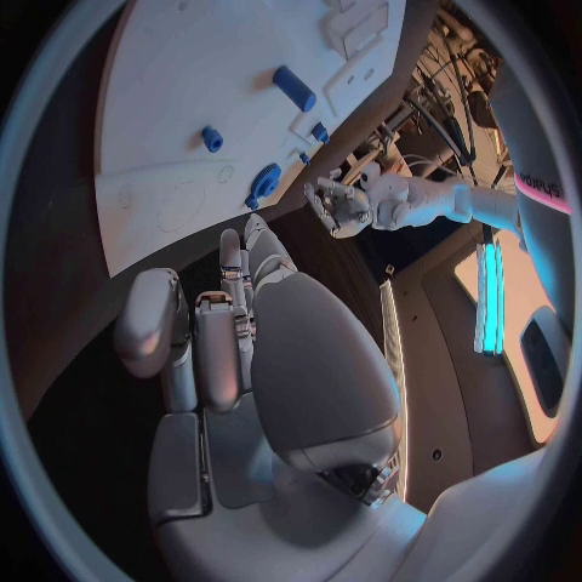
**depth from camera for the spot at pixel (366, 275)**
Around 239.8 centimeters.

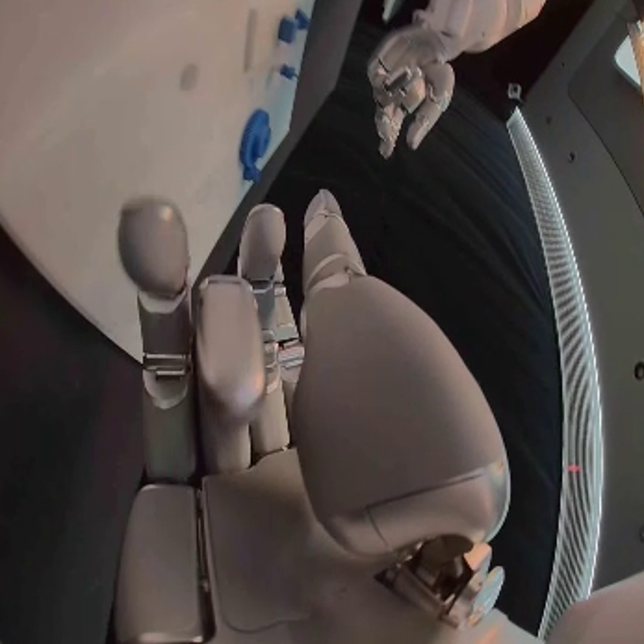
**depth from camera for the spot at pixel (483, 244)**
Around 112.7 centimeters.

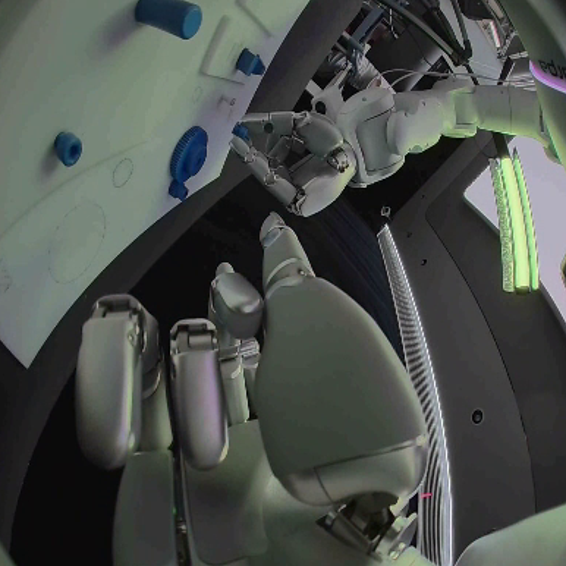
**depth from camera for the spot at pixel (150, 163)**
Around 16.1 centimeters.

